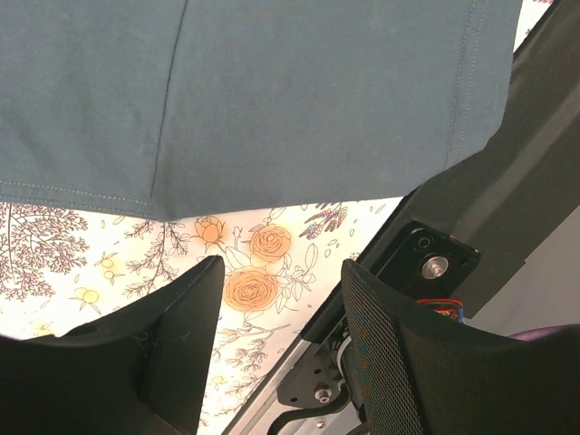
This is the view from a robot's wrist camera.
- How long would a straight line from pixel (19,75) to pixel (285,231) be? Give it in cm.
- 15.8 centimetres
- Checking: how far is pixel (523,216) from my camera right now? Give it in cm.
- 25.1 centimetres
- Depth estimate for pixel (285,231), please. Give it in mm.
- 227 millimetres
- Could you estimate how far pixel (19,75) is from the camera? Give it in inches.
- 6.4 inches
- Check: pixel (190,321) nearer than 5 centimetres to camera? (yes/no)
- no
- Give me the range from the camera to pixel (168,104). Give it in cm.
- 17.8 centimetres
